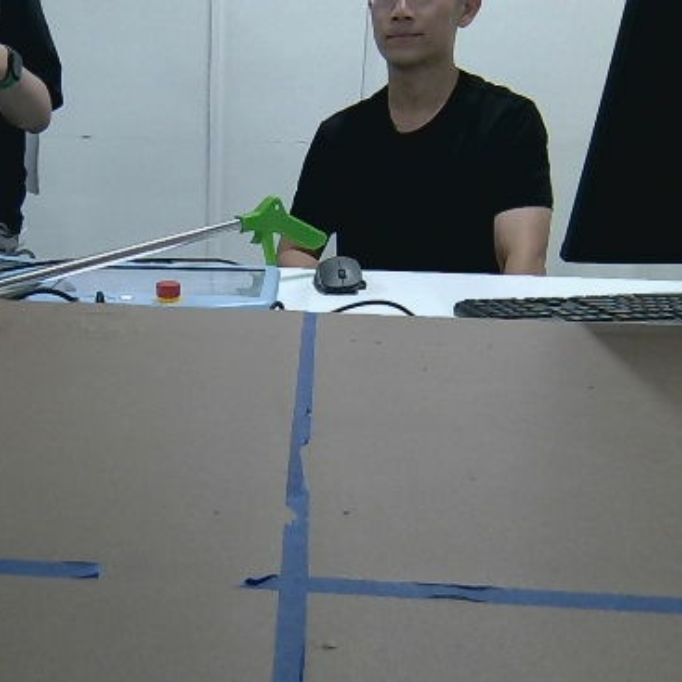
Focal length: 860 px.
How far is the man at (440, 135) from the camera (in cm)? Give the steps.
Physical span ~ 43.5 cm
Edges: (317, 132), (545, 138)
Span in the image = sqrt((545 - 317)**2 + (138 - 132)**2) = 228 px
Distance from the camera = focal length * physical span / span in the image = 860 * 43.5 / 228 = 164.1 cm
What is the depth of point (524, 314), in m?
1.03
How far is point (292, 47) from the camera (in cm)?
233.0
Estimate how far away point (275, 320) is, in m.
0.66
